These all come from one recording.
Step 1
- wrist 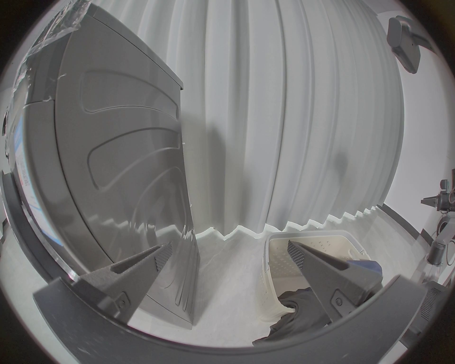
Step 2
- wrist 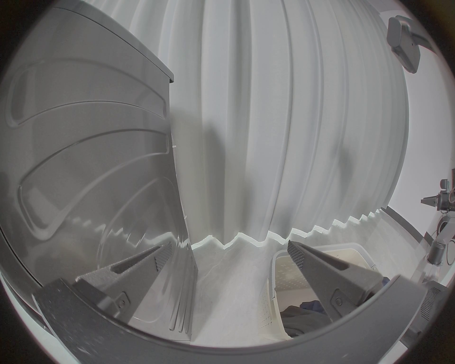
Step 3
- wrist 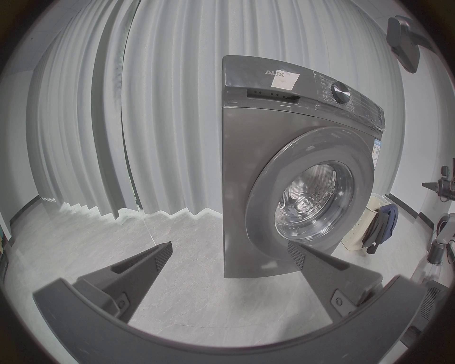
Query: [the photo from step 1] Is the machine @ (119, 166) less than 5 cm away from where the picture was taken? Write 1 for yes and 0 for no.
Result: 0
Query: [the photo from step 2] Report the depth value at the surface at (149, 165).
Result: Somewhere near 20.1 cm.
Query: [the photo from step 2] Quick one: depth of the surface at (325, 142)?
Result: 53.5 cm or so.
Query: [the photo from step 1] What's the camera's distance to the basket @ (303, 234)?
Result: Depth: 38.5 cm.
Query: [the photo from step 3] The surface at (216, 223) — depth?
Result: 91.3 cm, roughly.
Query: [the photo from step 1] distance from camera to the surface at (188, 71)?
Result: 41.2 cm.
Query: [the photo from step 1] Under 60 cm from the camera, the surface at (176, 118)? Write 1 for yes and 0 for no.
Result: 1
